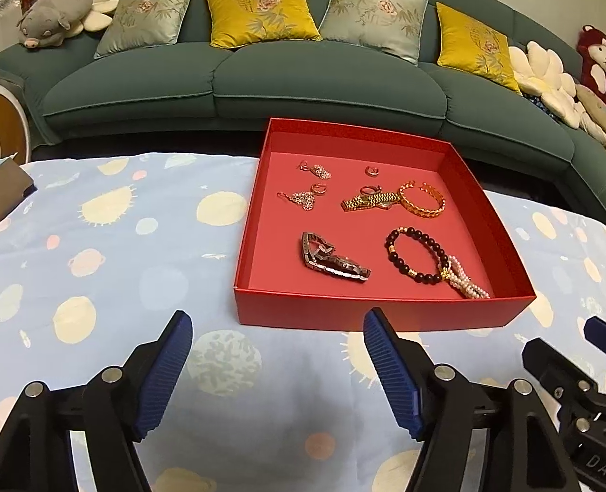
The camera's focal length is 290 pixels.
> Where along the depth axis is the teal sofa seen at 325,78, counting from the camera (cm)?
72.2 centimeters
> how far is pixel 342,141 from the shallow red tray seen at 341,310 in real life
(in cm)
23.5 centimeters
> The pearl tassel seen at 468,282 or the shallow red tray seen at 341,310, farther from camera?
The pearl tassel
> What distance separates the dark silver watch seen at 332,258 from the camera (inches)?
9.5 inches
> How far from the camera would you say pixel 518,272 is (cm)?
21.0 centimeters
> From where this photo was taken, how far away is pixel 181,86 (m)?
0.705 meters
